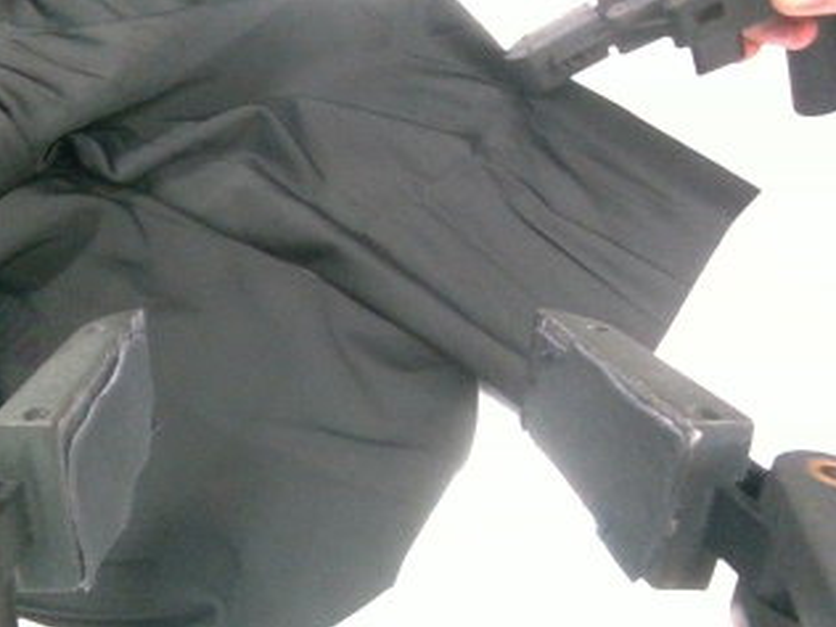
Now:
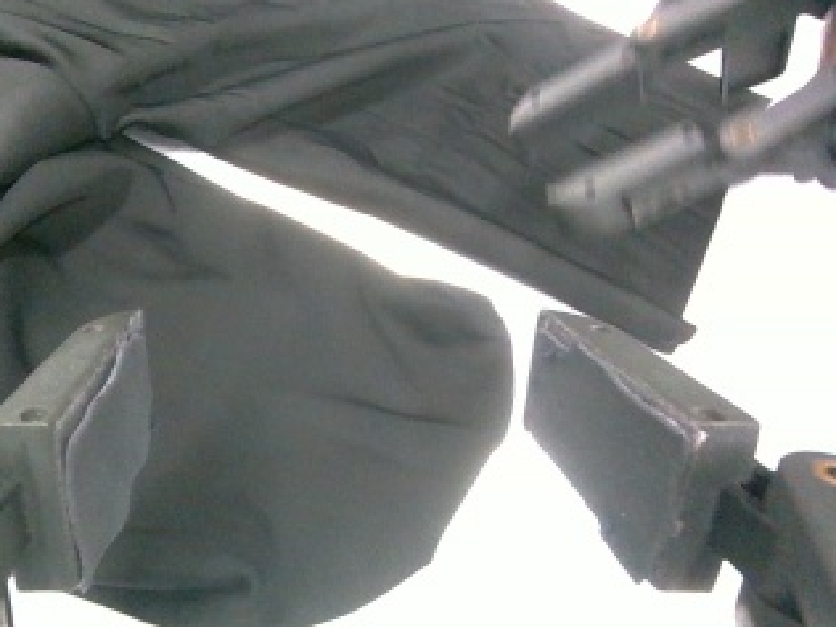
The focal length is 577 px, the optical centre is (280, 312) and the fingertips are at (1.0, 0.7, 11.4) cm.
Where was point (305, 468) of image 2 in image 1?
[278, 492]
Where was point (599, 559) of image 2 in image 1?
[587, 560]
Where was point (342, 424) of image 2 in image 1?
[313, 448]
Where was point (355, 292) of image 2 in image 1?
[322, 321]
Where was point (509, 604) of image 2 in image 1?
[479, 617]
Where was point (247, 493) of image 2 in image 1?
[220, 518]
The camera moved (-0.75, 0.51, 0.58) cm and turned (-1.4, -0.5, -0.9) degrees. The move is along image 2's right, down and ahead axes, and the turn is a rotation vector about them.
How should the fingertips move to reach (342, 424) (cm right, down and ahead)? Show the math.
Same point in image 1: (313, 448)
Lens distortion: small
Corrected for the turn = (313, 448) rotated by (1.4, 0.5, 0.9) degrees = (316, 434)
Shift in x = 316 - 342 = -26 px
Pixels from centre = 316 - 280 = 36 px
Depth = (focal length * move right - pixels from centre * move ahead) / shift = (577 * (-0.75) - 36 * 0.58) / (-26) = (-432.75 - 20.88) / (-26) = -453.63 / (-26) = 17.4 cm
Right of the camera = (x - centre x) * depth / focal length = (342 - 280) * 17.4 / 577 = 1.9 cm
Down from the camera = (y - centre y) * depth / focal length = (424 - 312) * 17.4 / 577 = 3.4 cm
From the fingertips = (right, down, depth) - fingertips = (1.9, 3.4, 17.4) - (1.0, 0.7, 11.4) = (0.9, 2.7, 6.0) cm
Between the fingers? no
